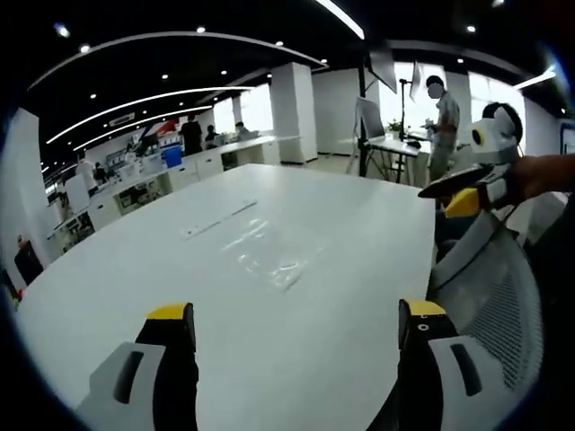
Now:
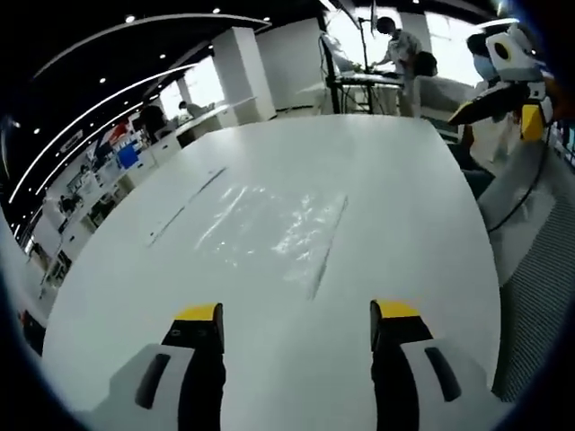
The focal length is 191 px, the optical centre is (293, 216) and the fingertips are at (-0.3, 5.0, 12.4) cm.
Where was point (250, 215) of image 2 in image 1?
[265, 241]
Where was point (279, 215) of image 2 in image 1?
[285, 245]
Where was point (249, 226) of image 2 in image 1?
[262, 248]
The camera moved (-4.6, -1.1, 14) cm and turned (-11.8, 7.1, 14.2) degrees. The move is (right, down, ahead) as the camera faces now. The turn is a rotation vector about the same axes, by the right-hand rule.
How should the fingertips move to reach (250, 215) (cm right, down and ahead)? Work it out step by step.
In image 1: (265, 241)
Lens distortion: small
Without the rotation = (265, 241) rotated by (11.8, -7.1, -14.2) degrees = (243, 211)
Disparity in x = 243 − 250 = -7 px, too small to triangulate
Depth by eye ≈ 31.3 cm
Right of the camera = (x − centre x) × depth ÷ focal length = (250 − 293) × 31.3 ÷ 191 = -7.0 cm
Down from the camera = (y − centre y) × depth ÷ focal length = (215 − 216) × 31.3 ÷ 191 = -0.2 cm
From the fingertips = (right, down, depth) − fingertips = (-7.0, -0.2, 31.3) − (-0.3, 5.0, 12.4) = (-6.7, -5.2, 18.9) cm
If I closed now, would that point be between the fingertips? no
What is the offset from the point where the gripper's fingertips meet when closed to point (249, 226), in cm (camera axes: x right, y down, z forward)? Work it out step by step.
In image 1: (262, 248)
Lens distortion: small
Without the rotation = (262, 248) rotated by (11.8, -7.1, -14.2) degrees = (242, 219)
Disparity in x = 242 − 249 = -7 px, too small to triangulate
Depth by eye ≈ 29.1 cm
Right of the camera = (x − centre x) × depth ÷ focal length = (249 − 293) × 29.1 ÷ 191 = -6.7 cm
Down from the camera = (y − centre y) × depth ÷ focal length = (226 − 216) × 29.1 ÷ 191 = 1.5 cm
From the fingertips = (right, down, depth) − fingertips = (-6.7, 1.5, 29.1) − (-0.3, 5.0, 12.4) = (-6.4, -3.5, 16.7) cm
If I closed now, would that point be between the fingertips? no
